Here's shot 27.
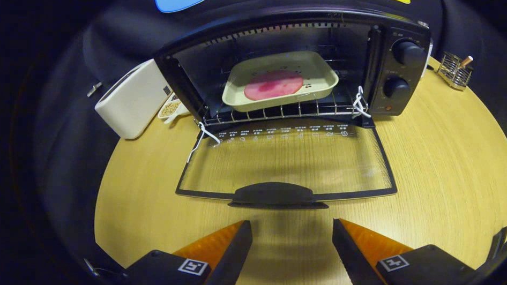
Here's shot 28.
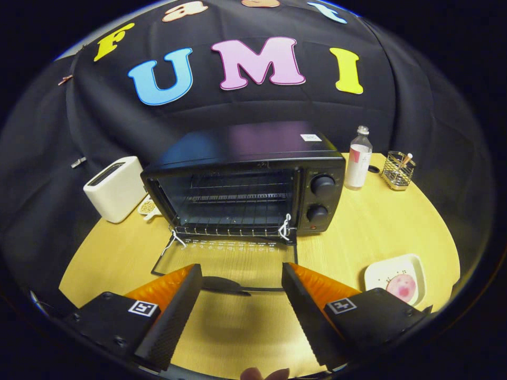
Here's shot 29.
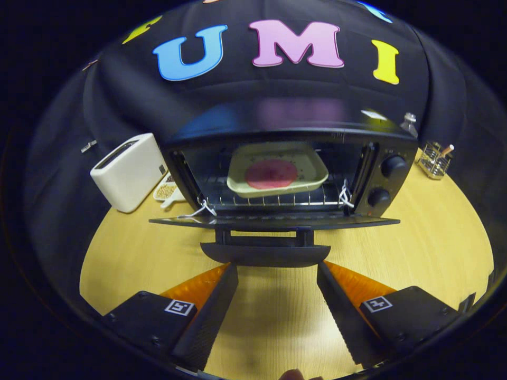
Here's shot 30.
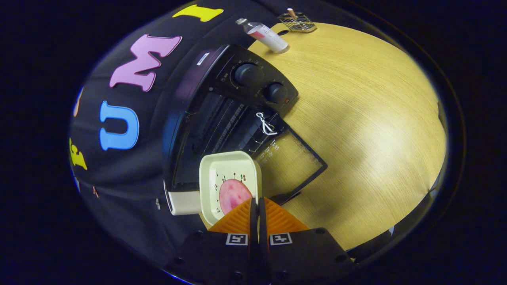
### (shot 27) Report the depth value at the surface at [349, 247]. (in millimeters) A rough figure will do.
81 mm

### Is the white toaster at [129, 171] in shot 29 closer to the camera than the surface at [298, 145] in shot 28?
No

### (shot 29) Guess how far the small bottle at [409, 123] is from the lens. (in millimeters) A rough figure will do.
270 mm

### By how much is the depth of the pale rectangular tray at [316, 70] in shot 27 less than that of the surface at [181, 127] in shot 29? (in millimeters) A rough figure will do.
454 mm

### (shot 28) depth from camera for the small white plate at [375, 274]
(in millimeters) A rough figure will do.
214 mm

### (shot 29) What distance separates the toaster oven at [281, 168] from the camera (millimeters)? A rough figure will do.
267 mm

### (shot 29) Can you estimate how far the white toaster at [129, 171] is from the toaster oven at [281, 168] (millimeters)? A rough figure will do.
359 mm

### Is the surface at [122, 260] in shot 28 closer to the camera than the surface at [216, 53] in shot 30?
No

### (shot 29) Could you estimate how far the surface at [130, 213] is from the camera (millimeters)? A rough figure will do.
363 mm

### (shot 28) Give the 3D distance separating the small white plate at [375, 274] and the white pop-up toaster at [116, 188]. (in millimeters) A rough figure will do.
668 mm

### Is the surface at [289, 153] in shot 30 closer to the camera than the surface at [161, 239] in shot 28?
Yes

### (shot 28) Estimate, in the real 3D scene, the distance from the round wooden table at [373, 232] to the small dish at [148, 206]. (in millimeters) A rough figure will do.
586 mm

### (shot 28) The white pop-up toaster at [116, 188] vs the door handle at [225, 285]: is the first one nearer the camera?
No

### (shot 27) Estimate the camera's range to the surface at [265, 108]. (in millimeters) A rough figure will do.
246 mm

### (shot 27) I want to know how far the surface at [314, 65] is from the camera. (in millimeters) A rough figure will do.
235 mm

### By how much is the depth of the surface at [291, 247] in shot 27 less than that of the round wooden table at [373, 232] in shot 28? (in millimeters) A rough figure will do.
146 mm

